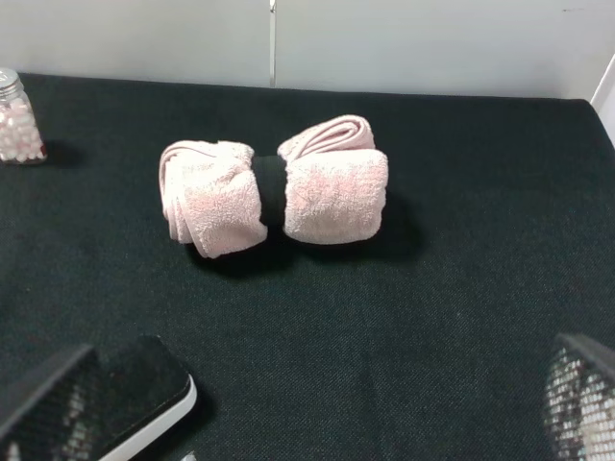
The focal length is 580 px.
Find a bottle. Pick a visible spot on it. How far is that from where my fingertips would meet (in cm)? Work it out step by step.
Where the fingertips would meet: at (321, 377), depth ≈ 12.0 cm
Bottle: at (16, 119), depth ≈ 51.9 cm
Ahead = object depth − fingertip depth = 51.9 − 12.0 = 39.9 cm
Right of the fingertips ≈ -25.9 cm
Down from the fingertips ≈ -12.8 cm
Distance = √(ahead² + right² + down²) = √(39.9² + (-25.9)² + (-12.8)²) = 49.3 cm
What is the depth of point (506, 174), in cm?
58.5
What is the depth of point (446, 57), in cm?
65.8
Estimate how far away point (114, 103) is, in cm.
62.2
